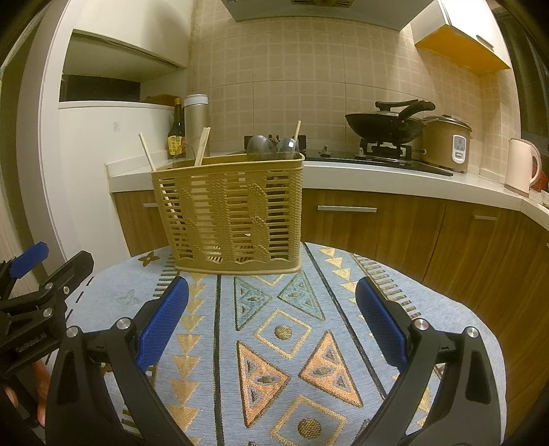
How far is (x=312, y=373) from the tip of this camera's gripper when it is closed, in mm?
100

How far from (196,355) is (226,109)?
1.07 metres

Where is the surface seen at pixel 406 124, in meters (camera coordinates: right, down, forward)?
(0.432, -0.323, 0.528)

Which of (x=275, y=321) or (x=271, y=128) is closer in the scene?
(x=275, y=321)

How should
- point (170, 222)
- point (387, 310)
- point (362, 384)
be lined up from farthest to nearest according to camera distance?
point (170, 222) → point (362, 384) → point (387, 310)

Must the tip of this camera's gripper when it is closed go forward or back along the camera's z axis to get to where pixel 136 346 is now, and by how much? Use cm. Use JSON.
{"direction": "back", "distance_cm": 7.4}

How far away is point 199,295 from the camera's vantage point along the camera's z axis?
9.51 inches

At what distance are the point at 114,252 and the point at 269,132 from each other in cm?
86.1

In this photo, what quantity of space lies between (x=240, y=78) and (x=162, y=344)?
44.58 inches

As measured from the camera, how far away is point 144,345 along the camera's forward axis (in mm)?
57

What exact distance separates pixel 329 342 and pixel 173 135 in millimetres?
914

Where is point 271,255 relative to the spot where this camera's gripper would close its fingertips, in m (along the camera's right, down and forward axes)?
(-0.004, 0.004, 0.139)

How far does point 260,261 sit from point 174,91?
113.0 cm

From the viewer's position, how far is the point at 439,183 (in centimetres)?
40.0

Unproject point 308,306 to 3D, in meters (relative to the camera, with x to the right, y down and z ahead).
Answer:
(0.039, 0.092, 0.222)

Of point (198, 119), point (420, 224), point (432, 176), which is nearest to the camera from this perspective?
point (432, 176)

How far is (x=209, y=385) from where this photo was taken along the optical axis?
0.445 ft

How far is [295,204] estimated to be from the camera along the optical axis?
238 millimetres

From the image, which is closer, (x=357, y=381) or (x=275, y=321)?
(x=357, y=381)

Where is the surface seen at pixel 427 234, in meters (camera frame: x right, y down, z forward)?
(0.432, 0.029, 0.476)

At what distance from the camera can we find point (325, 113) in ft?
2.97

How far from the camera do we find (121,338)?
5.3 centimetres

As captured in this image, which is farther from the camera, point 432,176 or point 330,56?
point 330,56

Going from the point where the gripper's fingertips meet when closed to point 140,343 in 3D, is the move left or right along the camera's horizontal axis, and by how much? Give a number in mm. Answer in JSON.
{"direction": "left", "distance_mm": 49}

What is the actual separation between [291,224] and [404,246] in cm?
42.5

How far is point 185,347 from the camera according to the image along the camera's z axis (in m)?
0.17

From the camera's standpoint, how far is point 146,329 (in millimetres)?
63
